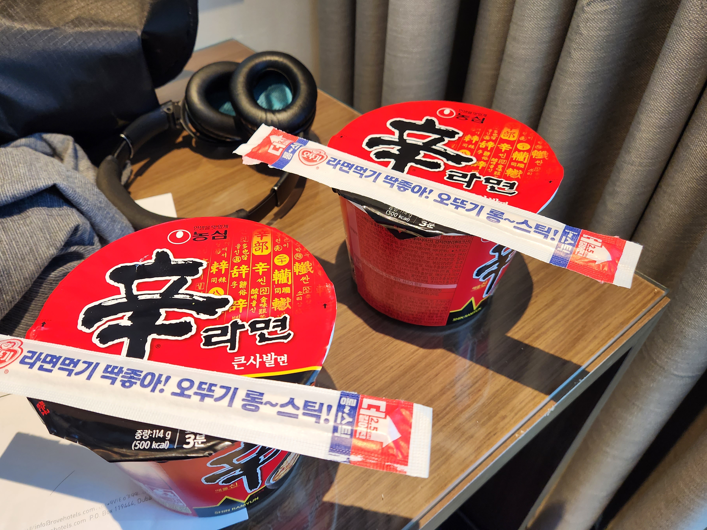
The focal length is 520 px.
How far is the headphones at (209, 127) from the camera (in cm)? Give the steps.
Edge pixels: (128, 221), (313, 77)
Actual span: about 22.4 cm
Span in pixels = sqrt((313 - 128)^2 + (221 - 77)^2) = 234 px
Depth = focal length * actual span / span in pixels = 520 * 22.4 / 234 = 49.8 cm
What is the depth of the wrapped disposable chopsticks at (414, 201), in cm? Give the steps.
Edge pixels: (243, 144), (634, 268)
Actual span: about 23.3 cm
Span in pixels = sqrt((634 - 243)^2 + (268 - 144)^2) = 410 px
Depth = focal length * actual span / span in pixels = 520 * 23.3 / 410 = 29.6 cm
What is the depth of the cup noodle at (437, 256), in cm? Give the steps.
Edge pixels: (340, 193), (555, 193)
Actual span: about 15.0 cm
Span in pixels = 555 - 340 = 215 px
Depth = focal length * actual span / span in pixels = 520 * 15.0 / 215 = 36.3 cm
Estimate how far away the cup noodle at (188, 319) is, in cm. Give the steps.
Edge pixels: (27, 333), (333, 333)
Actual span: about 16.4 cm
Span in pixels = 333 - 27 = 306 px
Depth = focal length * actual span / span in pixels = 520 * 16.4 / 306 = 27.9 cm
